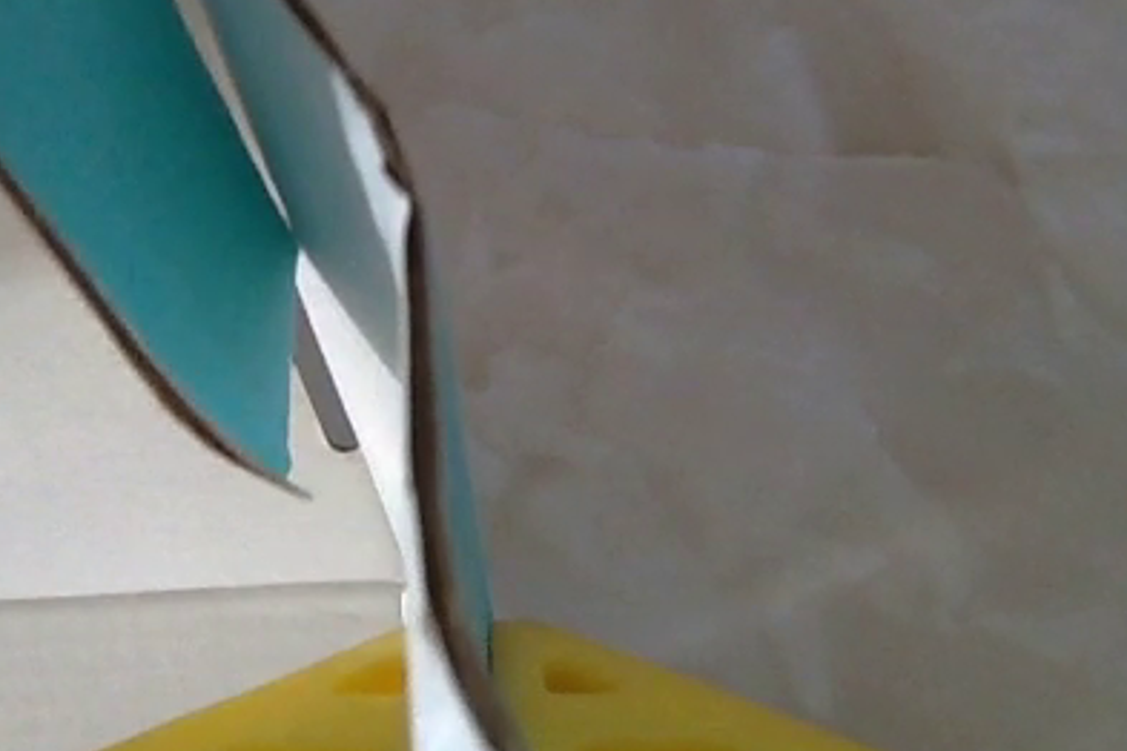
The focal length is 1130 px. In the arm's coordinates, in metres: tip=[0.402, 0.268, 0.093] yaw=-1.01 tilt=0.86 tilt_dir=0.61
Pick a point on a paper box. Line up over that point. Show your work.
Paper box: pixel (1, 560)
Spot straight below the gripper: (502, 700)
Error right in the image ≈ -0.076 m
Error up in the image ≈ 0.020 m
Image right, in the arm's axes = (cos(yaw), sin(yaw)) = (cos(-1.01), sin(-1.01)) = (0.532, -0.847)
Image up, in the arm's axes = (-sin(yaw), cos(yaw)) = (0.847, 0.532)
Move = error right · image right + error up · image up = -0.076 · (0.532, -0.847) + 0.020 · (0.847, 0.532) = (-0.023, 0.075) m
Goal = tip + move = (0.402, 0.268) + (-0.023, 0.075) = (0.379, 0.343) m
Length of the move = √((-0.023)² + 0.075²) = 0.078 m
Lined up before moving (within 0.02 m)? 0.078 ≥ 0.02, so no
